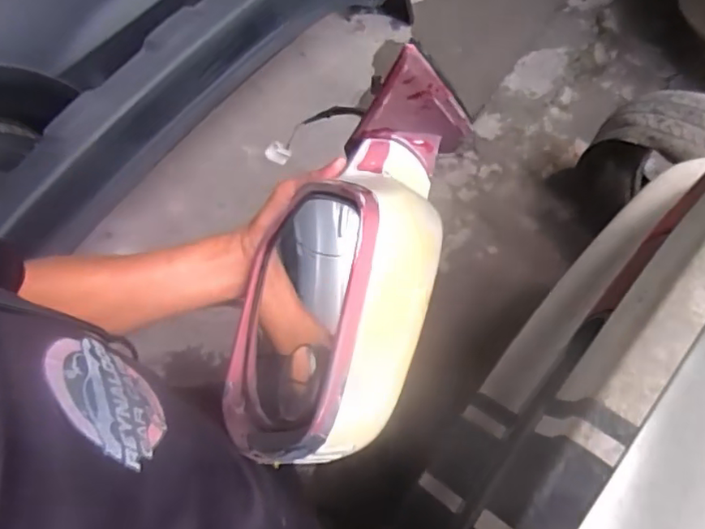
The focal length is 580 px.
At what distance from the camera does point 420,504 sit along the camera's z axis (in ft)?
2.900

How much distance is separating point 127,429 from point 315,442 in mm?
113

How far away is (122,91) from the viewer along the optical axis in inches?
46.59

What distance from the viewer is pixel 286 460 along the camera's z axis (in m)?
0.373

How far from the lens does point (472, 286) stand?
153.5 centimetres

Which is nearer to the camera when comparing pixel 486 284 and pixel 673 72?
pixel 486 284

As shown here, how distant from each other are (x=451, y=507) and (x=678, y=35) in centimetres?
155.4

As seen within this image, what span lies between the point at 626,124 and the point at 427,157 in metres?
0.916

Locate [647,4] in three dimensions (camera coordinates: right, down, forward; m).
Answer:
(0.882, -0.776, 1.692)

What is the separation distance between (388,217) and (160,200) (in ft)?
4.314

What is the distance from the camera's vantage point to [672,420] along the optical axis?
0.354 meters

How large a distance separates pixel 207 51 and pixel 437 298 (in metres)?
0.819

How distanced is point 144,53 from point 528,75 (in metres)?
1.162

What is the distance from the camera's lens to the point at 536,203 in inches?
63.35

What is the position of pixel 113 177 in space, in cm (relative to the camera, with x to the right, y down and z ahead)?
(-50.9, -18.6, 124.3)

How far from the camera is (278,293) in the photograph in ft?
1.834

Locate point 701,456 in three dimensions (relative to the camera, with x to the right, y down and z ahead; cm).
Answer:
(21.4, 11.8, 34.7)

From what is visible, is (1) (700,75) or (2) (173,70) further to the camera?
(1) (700,75)

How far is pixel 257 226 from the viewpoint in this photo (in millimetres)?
519

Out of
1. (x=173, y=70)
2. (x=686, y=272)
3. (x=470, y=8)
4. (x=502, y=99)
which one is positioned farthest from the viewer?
(x=470, y=8)

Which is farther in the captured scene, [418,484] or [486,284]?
[486,284]

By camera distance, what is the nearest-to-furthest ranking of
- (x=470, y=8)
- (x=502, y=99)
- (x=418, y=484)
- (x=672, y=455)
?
(x=672, y=455) < (x=418, y=484) < (x=502, y=99) < (x=470, y=8)

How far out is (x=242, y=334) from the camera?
504 mm
